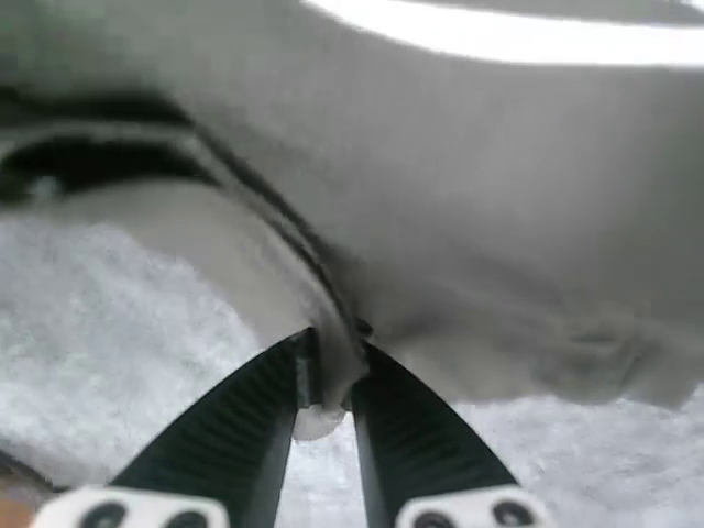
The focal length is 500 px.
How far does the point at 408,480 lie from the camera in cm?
8.3

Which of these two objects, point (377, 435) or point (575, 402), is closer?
point (377, 435)

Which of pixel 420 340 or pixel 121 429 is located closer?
pixel 420 340

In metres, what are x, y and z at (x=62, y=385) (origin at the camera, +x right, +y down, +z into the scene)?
(-0.106, 0.047, 0.186)

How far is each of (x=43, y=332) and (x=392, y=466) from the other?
0.137m

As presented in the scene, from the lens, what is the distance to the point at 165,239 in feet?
0.425

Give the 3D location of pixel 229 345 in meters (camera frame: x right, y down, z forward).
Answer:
(-0.038, 0.028, 0.161)

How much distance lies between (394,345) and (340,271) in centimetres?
3.0

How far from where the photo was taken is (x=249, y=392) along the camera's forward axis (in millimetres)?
107

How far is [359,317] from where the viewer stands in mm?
143

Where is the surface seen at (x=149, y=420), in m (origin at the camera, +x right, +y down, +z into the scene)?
(-0.077, 0.062, 0.194)

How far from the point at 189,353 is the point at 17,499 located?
5.67 inches

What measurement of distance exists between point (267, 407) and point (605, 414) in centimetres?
11.5

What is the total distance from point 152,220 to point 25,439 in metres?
0.154

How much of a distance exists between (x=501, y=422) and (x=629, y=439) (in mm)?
43

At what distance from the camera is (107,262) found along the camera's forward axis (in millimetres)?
144

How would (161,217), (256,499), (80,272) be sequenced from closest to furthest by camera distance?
(256,499) → (161,217) → (80,272)

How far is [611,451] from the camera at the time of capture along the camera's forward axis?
0.564 feet

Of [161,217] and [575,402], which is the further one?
[575,402]

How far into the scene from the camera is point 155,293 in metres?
0.150

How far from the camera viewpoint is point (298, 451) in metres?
0.196

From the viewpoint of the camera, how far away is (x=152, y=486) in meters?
0.077

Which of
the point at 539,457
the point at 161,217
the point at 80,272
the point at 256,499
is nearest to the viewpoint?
the point at 256,499
